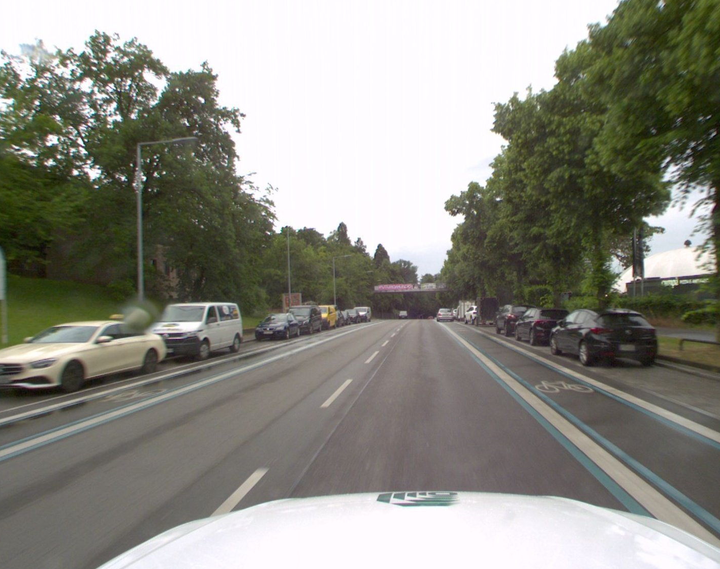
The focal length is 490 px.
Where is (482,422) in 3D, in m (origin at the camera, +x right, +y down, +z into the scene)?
(1.63, 1.77, 6.21)

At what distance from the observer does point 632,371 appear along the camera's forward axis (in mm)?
10291

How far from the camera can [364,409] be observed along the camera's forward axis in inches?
285

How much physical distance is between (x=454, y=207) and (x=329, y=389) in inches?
1095

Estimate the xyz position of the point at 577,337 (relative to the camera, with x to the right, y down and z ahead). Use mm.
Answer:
(5792, 1391, 12392)

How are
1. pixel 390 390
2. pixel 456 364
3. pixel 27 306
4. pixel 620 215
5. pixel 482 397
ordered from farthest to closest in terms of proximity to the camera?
pixel 27 306 → pixel 620 215 → pixel 456 364 → pixel 390 390 → pixel 482 397

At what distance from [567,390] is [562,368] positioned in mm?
3134

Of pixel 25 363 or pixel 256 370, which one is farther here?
pixel 256 370

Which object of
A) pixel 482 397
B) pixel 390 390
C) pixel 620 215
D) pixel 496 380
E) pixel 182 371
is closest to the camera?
pixel 482 397

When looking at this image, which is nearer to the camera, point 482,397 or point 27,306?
point 482,397

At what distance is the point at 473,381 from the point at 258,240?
4035 cm

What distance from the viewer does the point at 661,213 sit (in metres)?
17.6

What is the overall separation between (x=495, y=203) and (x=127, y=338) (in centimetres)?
2887

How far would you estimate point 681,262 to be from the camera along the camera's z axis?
31803 millimetres

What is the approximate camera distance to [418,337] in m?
23.2

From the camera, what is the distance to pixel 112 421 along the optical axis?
7.53 metres

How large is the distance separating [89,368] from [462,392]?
8.36 metres

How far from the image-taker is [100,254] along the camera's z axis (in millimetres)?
38801

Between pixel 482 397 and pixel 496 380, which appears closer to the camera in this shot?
pixel 482 397

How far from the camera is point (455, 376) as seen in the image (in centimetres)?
1033

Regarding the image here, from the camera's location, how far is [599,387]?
8410 mm

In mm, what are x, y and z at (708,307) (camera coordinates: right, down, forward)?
(8559, 554, 11197)

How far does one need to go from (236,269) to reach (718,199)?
115ft
